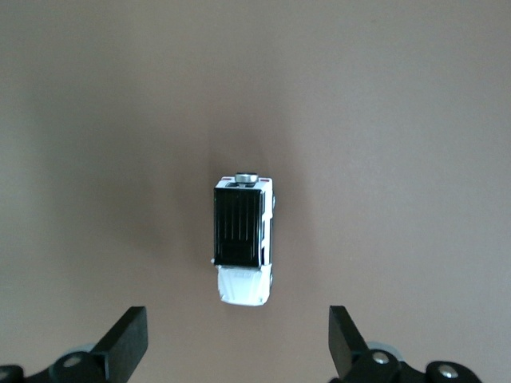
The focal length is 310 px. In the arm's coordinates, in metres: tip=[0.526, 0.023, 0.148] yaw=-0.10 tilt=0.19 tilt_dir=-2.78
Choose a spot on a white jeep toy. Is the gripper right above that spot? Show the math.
White jeep toy: pixel (243, 248)
Where the gripper would land: (268, 242)
Offset right in the image: about -0.020 m
Offset up in the image: about -0.002 m
Image right, in the arm's axes = (cos(yaw), sin(yaw)) = (cos(-0.10), sin(-0.10)) = (0.995, -0.100)
Image up, in the arm's axes = (-sin(yaw), cos(yaw)) = (0.100, 0.995)
Move = offset right * image right + offset up * image up = -0.020 * (0.995, -0.100) + (-0.002) * (0.100, 0.995) = (-0.020, 0.000) m
Goal = tip + move = (0.526, 0.023) + (-0.020, 0.000) = (0.506, 0.023) m
Length of the move = sqrt((-0.020)^2 + 0.000^2) = 0.02000 m
Lined up (within 0.02 m)? 0.02000 >= 0.02, so no
